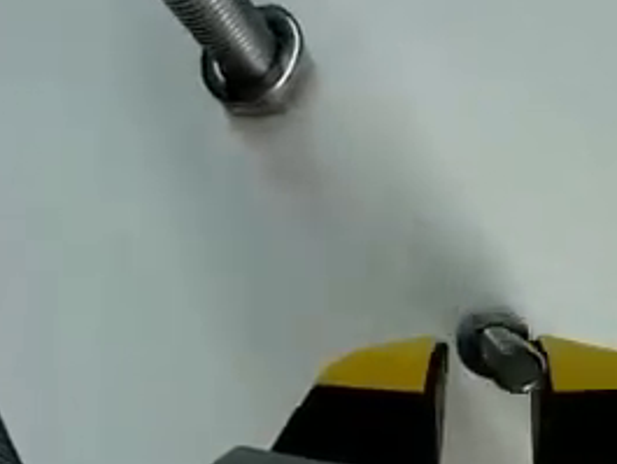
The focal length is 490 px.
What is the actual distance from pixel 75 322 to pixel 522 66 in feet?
0.677

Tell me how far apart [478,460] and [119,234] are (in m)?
0.153

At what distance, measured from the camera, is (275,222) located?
170 millimetres

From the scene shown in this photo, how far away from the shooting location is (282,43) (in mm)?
154

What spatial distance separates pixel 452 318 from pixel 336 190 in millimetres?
57

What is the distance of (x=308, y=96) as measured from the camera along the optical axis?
6.77 inches

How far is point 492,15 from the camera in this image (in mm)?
156

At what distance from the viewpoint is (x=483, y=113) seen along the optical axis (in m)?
0.153

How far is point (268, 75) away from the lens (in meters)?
0.154

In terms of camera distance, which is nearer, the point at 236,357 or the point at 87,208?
the point at 236,357

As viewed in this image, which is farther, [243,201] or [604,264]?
[243,201]

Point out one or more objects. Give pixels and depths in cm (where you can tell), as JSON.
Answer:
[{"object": "stud", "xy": [222, 19], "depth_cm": 12.3}, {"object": "small metal washer", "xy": [499, 346]}]

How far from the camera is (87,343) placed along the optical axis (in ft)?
0.621

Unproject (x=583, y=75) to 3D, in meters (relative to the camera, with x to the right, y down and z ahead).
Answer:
(0.094, -0.053, 0.143)

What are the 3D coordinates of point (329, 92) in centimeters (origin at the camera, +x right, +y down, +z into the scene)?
(0.7, -4.9, 17.0)

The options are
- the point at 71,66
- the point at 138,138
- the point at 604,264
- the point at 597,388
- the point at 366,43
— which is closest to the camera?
the point at 597,388

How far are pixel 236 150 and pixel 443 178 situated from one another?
0.248ft

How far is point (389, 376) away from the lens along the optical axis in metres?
0.099
